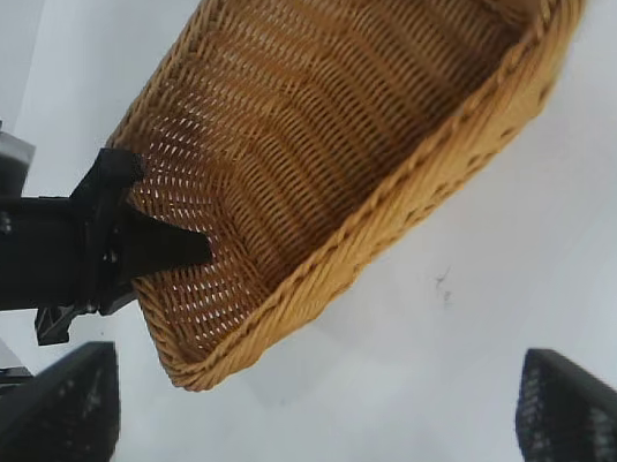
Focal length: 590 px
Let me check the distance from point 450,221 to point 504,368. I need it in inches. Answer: 3.1 inches.
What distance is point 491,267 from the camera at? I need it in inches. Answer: 11.7 inches.
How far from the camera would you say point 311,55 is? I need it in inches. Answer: 14.9 inches.
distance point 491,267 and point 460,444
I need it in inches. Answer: 3.5 inches.
